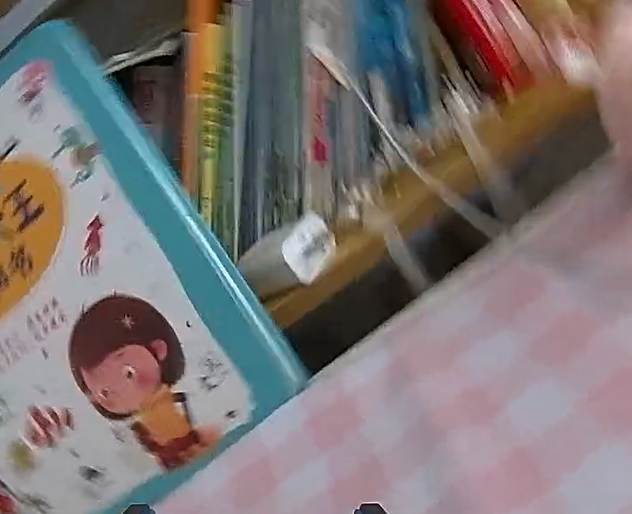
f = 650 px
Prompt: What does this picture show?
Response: A blurry, tilted view shows an illustrated children's book or box beside a checkered cloth, with a row of books on a shelf behind.

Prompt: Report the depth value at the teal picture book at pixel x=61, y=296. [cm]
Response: 37.0

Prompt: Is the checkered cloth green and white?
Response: No, it's pink and white.

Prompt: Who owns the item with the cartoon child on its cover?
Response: I can't tell from the photo who owns it.

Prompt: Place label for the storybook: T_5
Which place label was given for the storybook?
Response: T_5

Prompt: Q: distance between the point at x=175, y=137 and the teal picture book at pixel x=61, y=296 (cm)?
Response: 12.9

